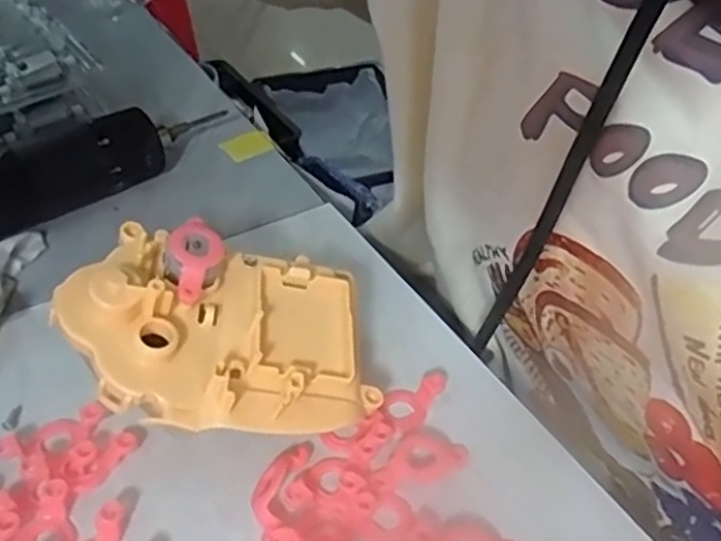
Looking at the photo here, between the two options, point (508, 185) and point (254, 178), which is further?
point (254, 178)

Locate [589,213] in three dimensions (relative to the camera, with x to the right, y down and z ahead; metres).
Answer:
(0.068, -0.017, 0.218)

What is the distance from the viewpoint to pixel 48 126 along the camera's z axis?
368 mm

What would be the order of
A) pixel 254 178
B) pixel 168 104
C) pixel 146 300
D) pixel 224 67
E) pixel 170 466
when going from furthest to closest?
pixel 224 67 → pixel 168 104 → pixel 254 178 → pixel 170 466 → pixel 146 300

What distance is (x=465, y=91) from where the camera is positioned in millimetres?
246

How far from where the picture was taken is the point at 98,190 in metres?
0.342

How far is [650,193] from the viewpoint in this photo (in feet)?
0.653

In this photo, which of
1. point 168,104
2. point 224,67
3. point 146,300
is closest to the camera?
point 146,300

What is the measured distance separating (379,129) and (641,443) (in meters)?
1.593

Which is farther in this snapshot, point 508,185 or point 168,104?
point 168,104

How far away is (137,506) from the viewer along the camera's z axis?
0.755 ft

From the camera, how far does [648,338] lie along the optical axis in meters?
0.217

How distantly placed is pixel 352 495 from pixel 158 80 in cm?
31.8

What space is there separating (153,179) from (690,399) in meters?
0.257

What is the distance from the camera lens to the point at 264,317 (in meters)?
0.239

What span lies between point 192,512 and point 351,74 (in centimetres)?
175.0

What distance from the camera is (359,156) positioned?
1.713 meters

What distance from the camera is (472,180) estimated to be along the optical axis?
0.261 meters

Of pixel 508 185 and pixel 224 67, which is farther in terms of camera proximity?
pixel 224 67

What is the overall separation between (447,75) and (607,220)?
7.5cm

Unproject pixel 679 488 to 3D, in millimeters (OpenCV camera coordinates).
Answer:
(109, 75, 249)

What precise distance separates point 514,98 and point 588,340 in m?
0.084

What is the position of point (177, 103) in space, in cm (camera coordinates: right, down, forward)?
(-11.6, -10.6, 46.3)
